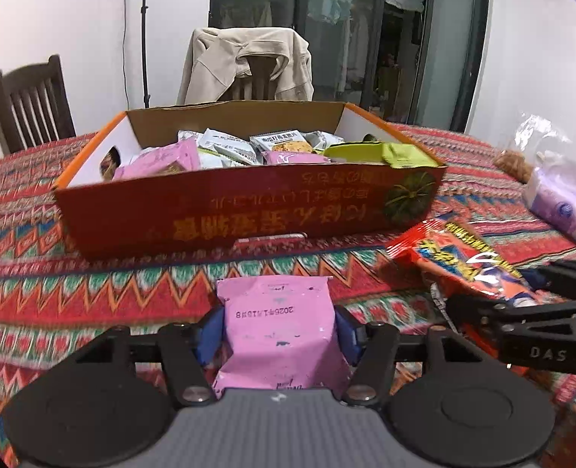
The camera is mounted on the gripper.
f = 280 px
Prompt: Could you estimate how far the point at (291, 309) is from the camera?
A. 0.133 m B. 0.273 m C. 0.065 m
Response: A

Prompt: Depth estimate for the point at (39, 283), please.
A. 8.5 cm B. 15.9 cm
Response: B

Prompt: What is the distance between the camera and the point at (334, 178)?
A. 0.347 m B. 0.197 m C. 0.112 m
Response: B

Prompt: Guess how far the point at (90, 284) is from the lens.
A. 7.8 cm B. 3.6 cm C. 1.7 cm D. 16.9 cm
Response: D

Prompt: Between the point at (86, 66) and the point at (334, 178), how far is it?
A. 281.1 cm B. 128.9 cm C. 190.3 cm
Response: B

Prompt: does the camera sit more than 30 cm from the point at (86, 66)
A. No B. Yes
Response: B

